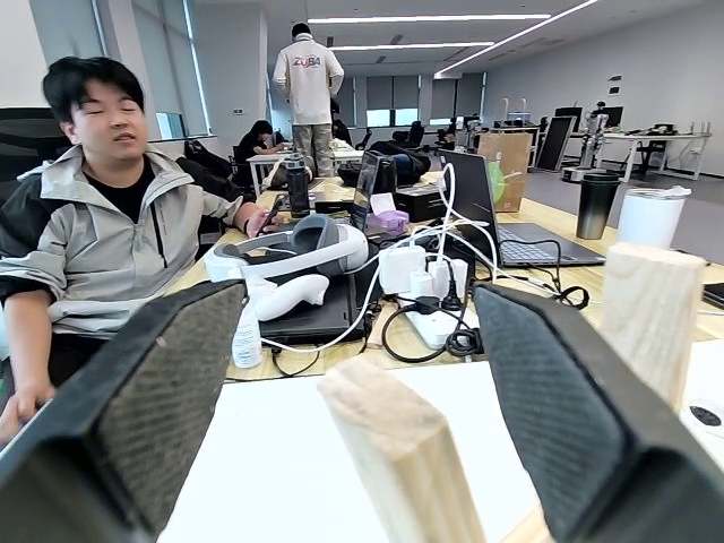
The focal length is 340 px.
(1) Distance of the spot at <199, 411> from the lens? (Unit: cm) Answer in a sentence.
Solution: The estimated depth of the spot at <199, 411> from the camera is 7.5 cm.
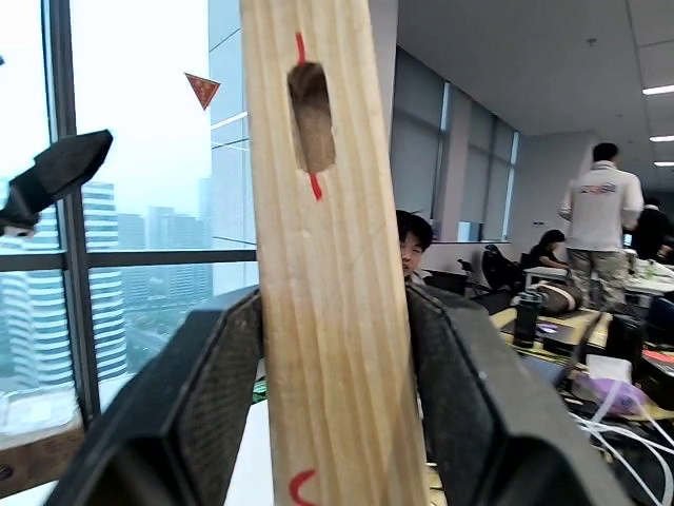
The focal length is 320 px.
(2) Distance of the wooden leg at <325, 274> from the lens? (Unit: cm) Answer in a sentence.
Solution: The estimated depth of the wooden leg at <325, 274> from the camera is 8.6 cm.
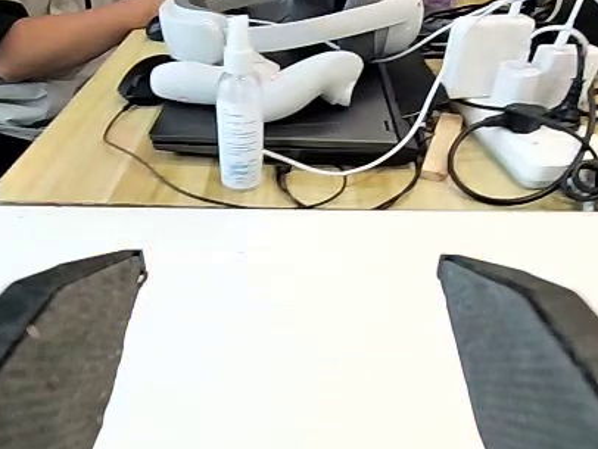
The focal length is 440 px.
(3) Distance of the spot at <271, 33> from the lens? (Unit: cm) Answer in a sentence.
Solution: The estimated depth of the spot at <271, 33> from the camera is 46.7 cm.
